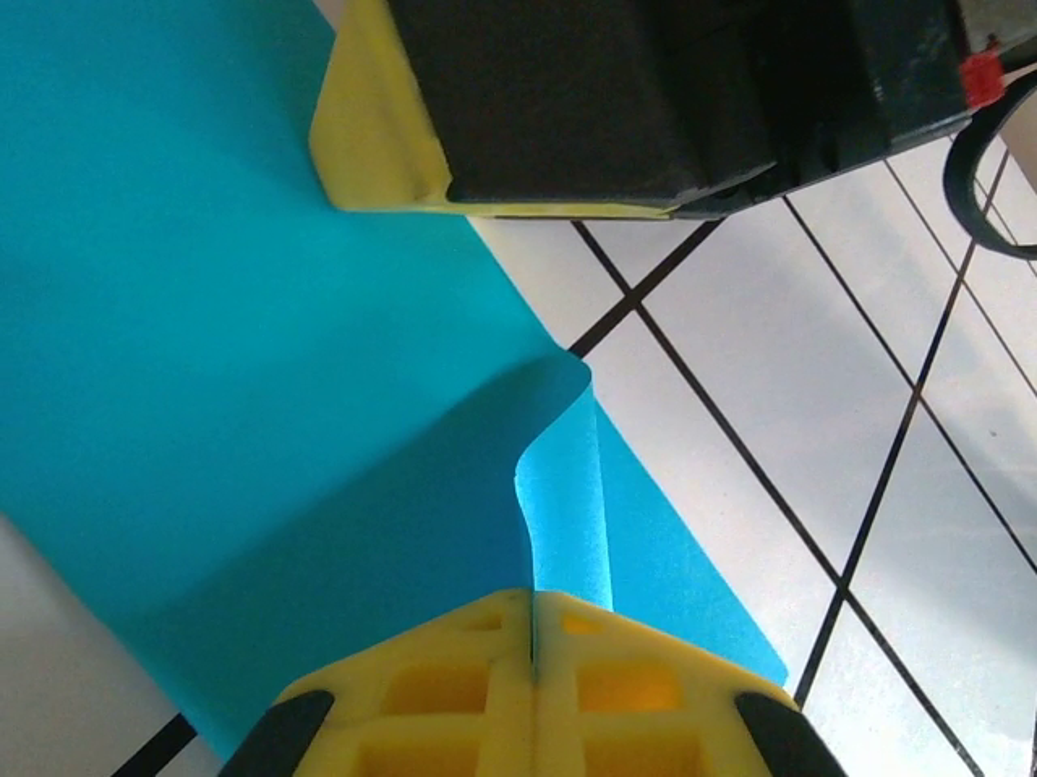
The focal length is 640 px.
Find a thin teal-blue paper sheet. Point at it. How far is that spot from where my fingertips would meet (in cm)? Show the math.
Where the fingertips would meet: at (525, 625), depth: about 9.4 cm
Thin teal-blue paper sheet: at (297, 429), depth: about 10.9 cm
Forward = object depth - fingertip depth = 10.9 - 9.4 = 1.5 cm
Right of the fingertips: about -3.9 cm
Down from the fingertips: about -2.8 cm
Total distance = sqrt(forward^2 + right^2 + down^2) = sqrt(1.5^2 + (-3.9)^2 + (-2.8)^2) = 5.0 cm
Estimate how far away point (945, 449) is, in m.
0.238
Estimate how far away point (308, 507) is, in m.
0.106
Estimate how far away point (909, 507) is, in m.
0.211
